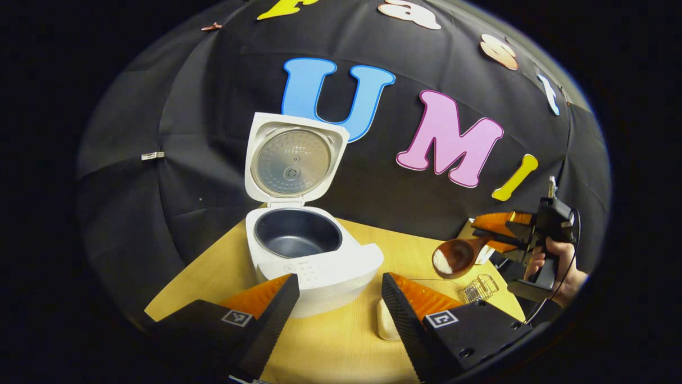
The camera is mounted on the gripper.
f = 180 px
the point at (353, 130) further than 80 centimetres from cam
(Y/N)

N

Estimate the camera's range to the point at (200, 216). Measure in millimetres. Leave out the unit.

627

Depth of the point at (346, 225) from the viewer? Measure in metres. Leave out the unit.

0.741

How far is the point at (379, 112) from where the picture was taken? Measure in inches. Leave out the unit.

18.7

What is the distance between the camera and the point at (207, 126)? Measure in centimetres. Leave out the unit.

51.9

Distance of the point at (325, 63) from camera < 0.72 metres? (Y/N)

Y

